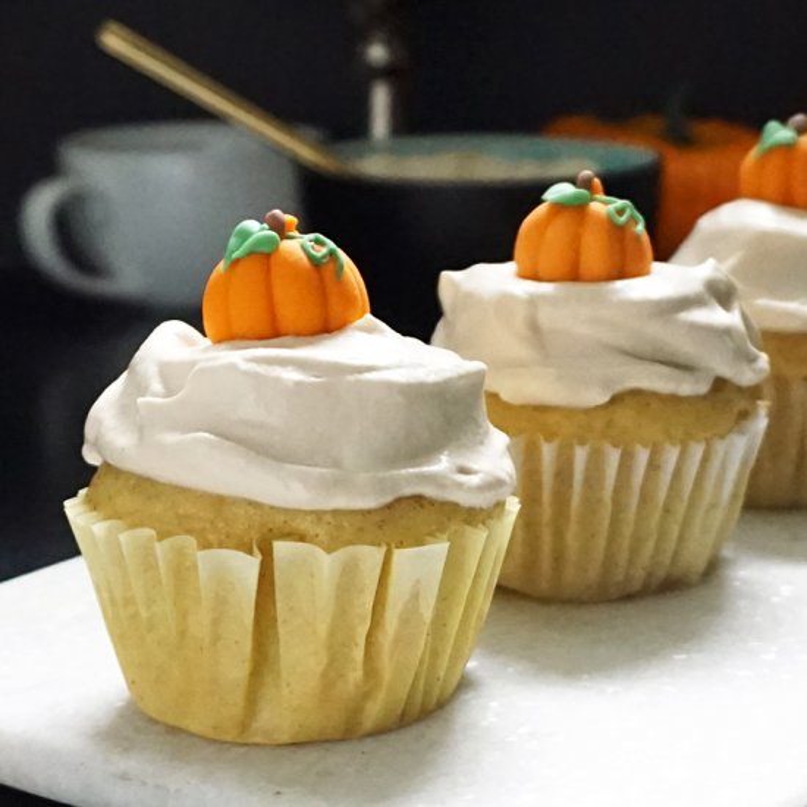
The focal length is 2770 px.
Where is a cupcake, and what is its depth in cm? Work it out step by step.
Pixel: (291, 506)
Edge pixels: (282, 216), (295, 740)
Apparent size = √((295 − 282)² + (740 − 216)²) = 524 px
True size ≈ 8.0 cm
Depth = focal length × true size / apparent size = 2770 × 8.0 / 524 = 42.3 cm
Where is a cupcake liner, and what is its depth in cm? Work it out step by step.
Pixel: (289, 628)
Edge pixels: (104, 619), (479, 628)
Apparent size = √((479 − 104)² + (628 − 619)²) = 375 px
True size ≈ 5.8 cm
Depth = focal length × true size / apparent size = 2770 × 5.8 / 375 = 42.8 cm
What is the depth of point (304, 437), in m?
0.42
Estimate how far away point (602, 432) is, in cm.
46.9
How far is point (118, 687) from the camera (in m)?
0.44
